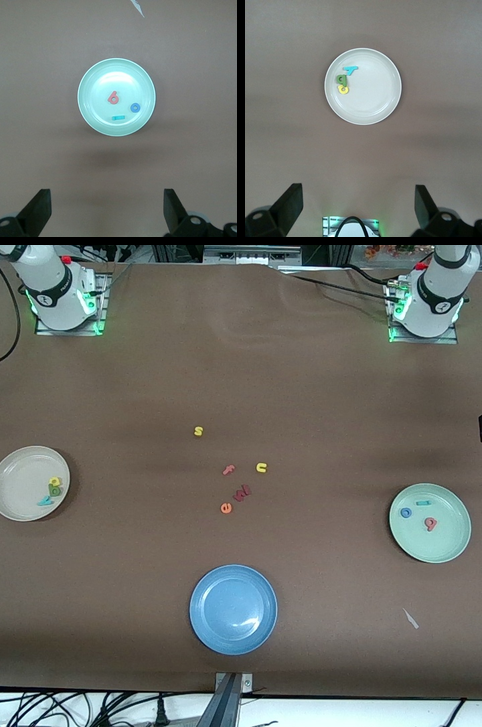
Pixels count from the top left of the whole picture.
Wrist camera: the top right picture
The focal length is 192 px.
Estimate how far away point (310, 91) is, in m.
0.519
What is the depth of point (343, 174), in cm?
60.3
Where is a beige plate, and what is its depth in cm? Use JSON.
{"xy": [377, 94], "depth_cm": 51.6}
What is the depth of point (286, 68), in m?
0.500
